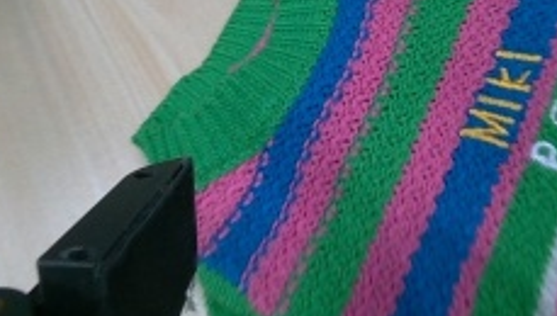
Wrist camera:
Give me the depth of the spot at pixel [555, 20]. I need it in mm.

150 mm or so.

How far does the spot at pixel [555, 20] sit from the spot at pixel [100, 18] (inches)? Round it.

Roughly 6 in.

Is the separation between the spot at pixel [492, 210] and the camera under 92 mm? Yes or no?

no

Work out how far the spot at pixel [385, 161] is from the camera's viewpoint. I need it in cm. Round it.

Depth: 16 cm.

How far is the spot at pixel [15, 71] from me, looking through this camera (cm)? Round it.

21 cm or so.

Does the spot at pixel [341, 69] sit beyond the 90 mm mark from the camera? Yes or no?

yes

